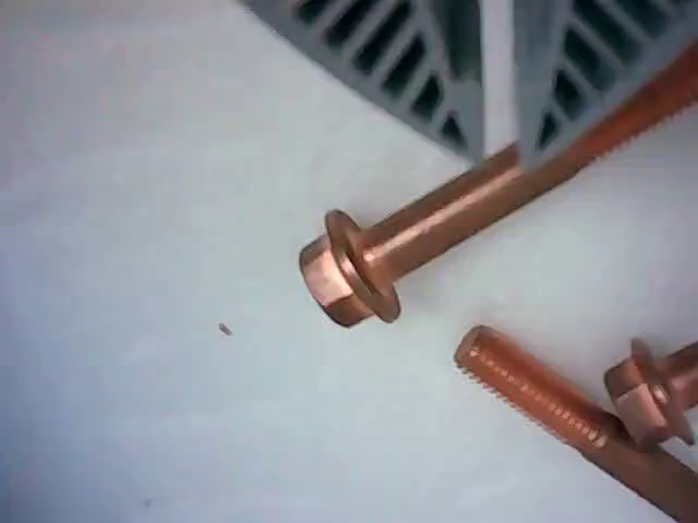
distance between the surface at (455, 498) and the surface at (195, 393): 98 mm.
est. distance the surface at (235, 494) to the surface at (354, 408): 49 mm.
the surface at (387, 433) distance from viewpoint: 172 mm.
